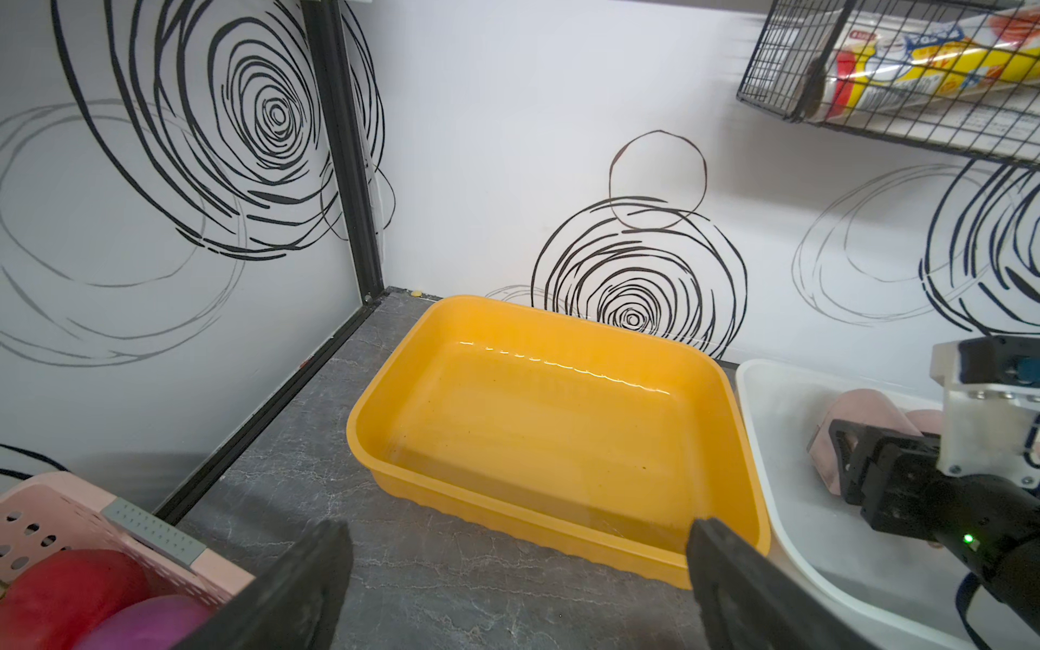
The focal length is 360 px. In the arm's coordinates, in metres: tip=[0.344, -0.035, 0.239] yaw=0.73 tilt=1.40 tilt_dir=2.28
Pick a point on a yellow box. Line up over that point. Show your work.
Yellow box: pixel (360, 427)
Spot straight below the gripper: below the image
Error right in the image ~ -0.118 m
Error up in the image ~ 0.159 m
Image right, in the arm's axes = (cos(yaw), sin(yaw)) = (cos(0.73), sin(0.73)) = (0.745, 0.667)
Image up, in the arm's axes = (-sin(yaw), cos(yaw)) = (-0.667, 0.745)
Move = error right * image right + error up * image up = -0.118 * (0.745, 0.667) + 0.159 * (-0.667, 0.745) = (-0.194, 0.040) m
New position = tip + move = (0.344, -0.035) + (-0.194, 0.040) = (0.150, 0.005) m
Length of the move = sqrt((-0.194)**2 + 0.040**2) = 0.198 m
Already lined up (within 0.02 m)? 0.198 >= 0.02, so no
